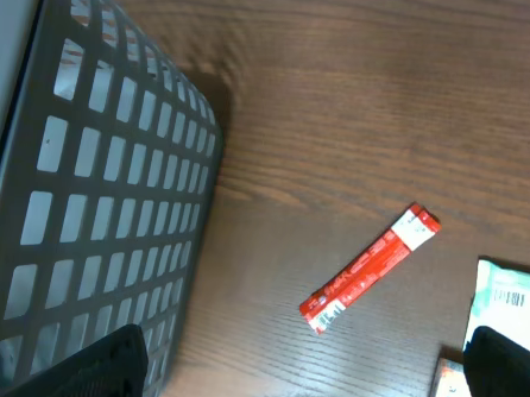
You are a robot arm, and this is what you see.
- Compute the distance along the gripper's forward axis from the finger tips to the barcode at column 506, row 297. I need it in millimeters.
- around 197 mm
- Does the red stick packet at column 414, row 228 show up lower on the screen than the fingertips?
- no
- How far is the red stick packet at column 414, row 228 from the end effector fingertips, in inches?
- around 11.4 in
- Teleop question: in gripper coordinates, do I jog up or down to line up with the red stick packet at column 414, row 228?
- down
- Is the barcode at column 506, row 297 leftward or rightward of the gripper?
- right
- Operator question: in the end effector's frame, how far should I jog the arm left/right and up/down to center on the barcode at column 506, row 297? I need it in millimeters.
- right by 179 mm and down by 143 mm
